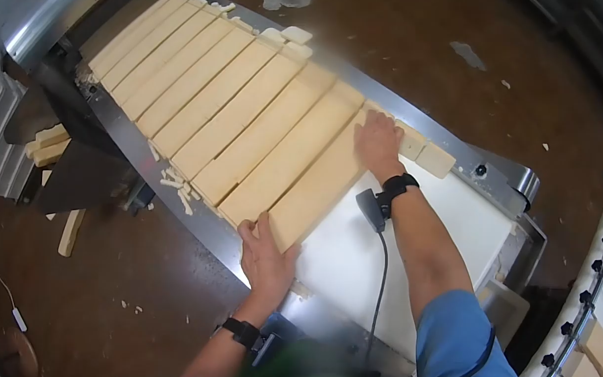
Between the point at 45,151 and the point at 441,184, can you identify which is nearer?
the point at 441,184

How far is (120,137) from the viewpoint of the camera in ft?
2.37

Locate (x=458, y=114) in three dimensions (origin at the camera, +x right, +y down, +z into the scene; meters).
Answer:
(0.984, -0.464, 1.703)

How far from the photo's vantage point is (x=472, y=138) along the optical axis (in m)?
1.68

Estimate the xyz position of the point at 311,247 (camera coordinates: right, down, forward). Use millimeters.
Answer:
(19, 118, 605)

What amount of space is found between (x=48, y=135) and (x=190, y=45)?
1143 millimetres

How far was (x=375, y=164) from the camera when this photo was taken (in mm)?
513

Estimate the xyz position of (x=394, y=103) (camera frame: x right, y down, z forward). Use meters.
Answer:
(0.210, -0.195, 0.655)

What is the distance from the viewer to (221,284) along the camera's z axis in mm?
1551

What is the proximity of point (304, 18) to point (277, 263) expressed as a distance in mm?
1848

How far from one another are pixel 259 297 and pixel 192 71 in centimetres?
54.3

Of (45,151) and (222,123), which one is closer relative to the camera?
(222,123)

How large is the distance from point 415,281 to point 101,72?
0.95m

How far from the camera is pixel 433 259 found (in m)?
0.37

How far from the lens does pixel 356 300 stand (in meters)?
0.55

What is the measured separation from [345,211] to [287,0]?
1.99 m

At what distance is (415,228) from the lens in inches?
15.64

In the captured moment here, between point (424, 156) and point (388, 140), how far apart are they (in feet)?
0.40

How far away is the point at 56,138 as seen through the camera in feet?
3.88

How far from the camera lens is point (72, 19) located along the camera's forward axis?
21.89 inches
